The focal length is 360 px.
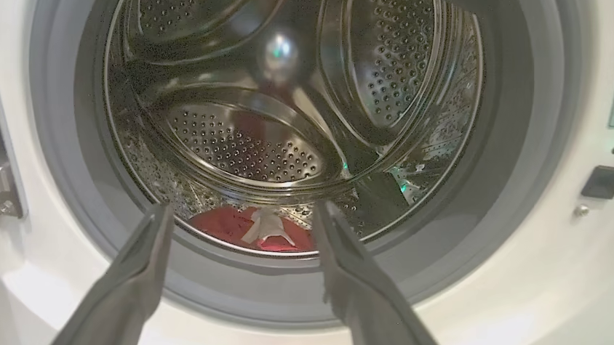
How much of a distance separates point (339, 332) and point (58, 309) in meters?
0.241

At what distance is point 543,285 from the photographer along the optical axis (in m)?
0.297

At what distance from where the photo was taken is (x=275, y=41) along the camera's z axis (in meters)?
0.589

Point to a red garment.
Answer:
(254, 229)

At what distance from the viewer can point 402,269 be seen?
0.305 m

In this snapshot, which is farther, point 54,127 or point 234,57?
point 234,57

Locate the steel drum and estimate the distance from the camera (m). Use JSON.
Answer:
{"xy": [291, 70], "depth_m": 0.611}

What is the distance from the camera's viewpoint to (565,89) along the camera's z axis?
0.220m

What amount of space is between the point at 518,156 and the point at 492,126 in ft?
0.105

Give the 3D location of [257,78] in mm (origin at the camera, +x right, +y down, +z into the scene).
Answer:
(-86, -163, 617)

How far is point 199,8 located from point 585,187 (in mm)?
498

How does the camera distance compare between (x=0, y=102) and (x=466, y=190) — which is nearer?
(x=0, y=102)

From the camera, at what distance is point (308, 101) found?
0.626 m

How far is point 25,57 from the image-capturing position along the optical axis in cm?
18.6

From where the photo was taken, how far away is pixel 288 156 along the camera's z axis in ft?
2.162

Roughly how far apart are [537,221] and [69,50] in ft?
1.055

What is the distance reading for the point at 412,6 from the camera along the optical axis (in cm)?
55.3

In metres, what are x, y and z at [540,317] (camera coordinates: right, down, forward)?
(0.179, 0.113, 0.301)

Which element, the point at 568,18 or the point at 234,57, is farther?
the point at 234,57
